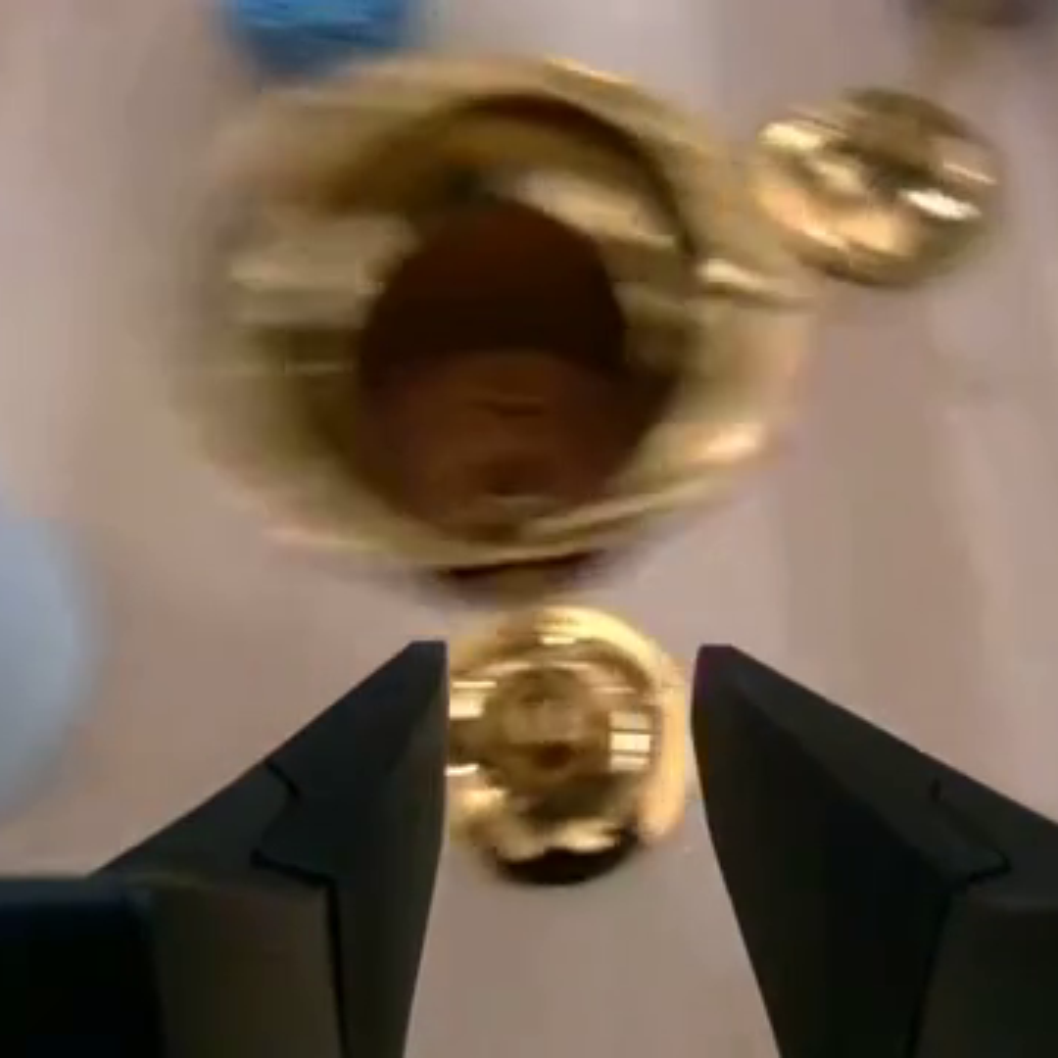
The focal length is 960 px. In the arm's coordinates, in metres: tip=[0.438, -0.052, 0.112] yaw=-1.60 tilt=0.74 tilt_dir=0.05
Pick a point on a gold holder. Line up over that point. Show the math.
Gold holder: at (565, 774)
Where the gripper would land: (577, 792)
Offset right in the image ≈ -0.002 m
Offset up in the image ≈ 0.004 m
Image right, in the arm's axes = (cos(yaw), sin(yaw)) = (cos(-1.60), sin(-1.60)) = (-0.029, -1.000)
Image up, in the arm's axes = (-sin(yaw), cos(yaw)) = (1.000, -0.029)
Move = offset right × image right + offset up × image up = -0.002 × (-0.029, -1.000) + 0.004 × (1.000, -0.029) = (0.004, 0.002) m
Target = tip + move = (0.438, -0.052) + (0.004, 0.002) = (0.442, -0.050) m
Distance to move = √(0.004² + 0.002²) = 0.004 m
Lined up to begin with (within 0.02 m)? 0.004 < 0.02, so yes
